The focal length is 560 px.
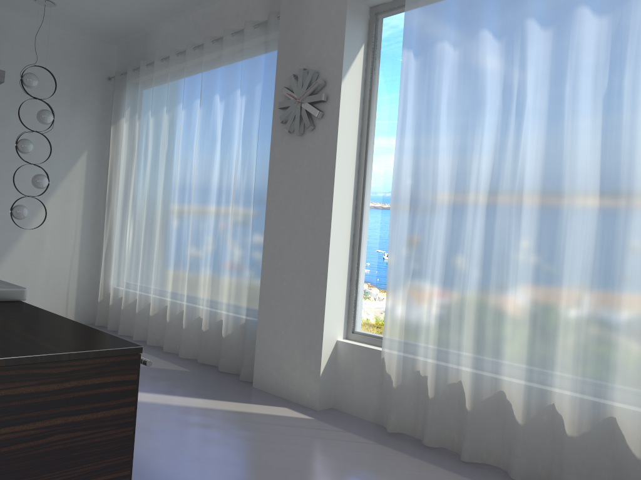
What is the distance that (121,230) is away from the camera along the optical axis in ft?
21.2

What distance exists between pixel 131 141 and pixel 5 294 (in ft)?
14.4

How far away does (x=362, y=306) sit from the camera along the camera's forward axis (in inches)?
161

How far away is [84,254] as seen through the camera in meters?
6.83

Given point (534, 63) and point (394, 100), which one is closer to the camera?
point (534, 63)

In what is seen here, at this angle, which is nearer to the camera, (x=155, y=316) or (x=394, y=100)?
(x=394, y=100)

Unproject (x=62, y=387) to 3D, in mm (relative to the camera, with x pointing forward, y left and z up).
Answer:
(1479, 686, -395)

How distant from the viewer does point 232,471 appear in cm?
284

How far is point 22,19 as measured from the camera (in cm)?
622

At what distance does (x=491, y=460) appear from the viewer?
314 centimetres

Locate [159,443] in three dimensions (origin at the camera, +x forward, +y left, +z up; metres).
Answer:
(3.15, 0.91, -1.15)

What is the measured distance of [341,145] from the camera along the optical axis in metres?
4.03

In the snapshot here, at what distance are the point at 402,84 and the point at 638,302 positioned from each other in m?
1.99

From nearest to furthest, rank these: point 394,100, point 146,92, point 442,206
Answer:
point 442,206 < point 394,100 < point 146,92

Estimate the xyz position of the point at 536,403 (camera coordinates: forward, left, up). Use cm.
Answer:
(294, -115, -87)

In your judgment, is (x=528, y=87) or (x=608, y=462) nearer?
(x=608, y=462)

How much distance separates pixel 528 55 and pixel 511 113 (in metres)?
0.33

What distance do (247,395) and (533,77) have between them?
2.95 m

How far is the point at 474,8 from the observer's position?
133 inches

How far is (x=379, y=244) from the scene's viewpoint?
402 centimetres

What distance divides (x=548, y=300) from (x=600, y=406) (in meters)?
0.57

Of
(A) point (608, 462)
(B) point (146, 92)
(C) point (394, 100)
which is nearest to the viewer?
(A) point (608, 462)

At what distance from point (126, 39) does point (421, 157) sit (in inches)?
187
